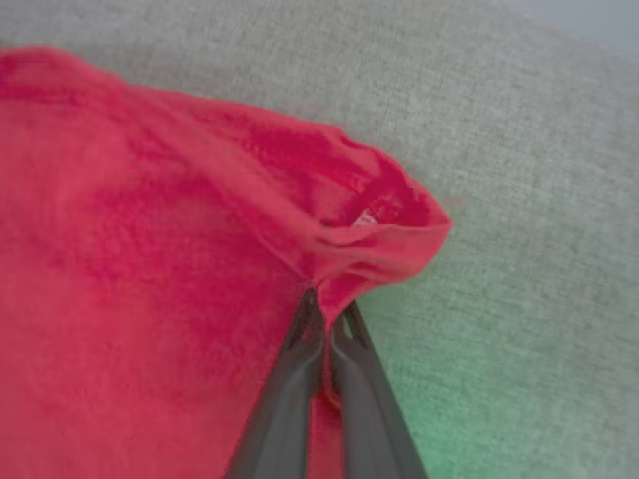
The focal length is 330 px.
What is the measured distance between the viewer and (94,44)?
0.362 feet

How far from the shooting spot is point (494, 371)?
4.53 inches

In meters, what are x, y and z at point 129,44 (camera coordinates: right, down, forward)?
(-0.065, -0.066, 0.111)

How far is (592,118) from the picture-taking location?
0.411ft

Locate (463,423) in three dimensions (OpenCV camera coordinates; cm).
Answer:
(4.9, 6.3, 11.3)

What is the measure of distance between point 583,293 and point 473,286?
42mm

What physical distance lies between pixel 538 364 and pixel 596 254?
0.151 feet

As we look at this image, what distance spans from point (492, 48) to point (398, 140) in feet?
0.174

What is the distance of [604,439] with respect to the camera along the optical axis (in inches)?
4.66

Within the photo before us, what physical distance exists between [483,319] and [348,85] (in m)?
0.094

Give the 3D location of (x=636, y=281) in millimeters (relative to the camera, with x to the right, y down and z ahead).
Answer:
(118, 16, 122)

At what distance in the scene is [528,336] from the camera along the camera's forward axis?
0.382 ft

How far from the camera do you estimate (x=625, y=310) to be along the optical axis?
0.121 m

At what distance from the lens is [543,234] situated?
4.69 inches

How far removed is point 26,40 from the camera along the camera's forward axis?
109 millimetres

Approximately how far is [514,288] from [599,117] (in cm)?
7.6

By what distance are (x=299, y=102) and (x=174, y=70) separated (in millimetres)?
44

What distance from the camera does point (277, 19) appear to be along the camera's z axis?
4.58 inches
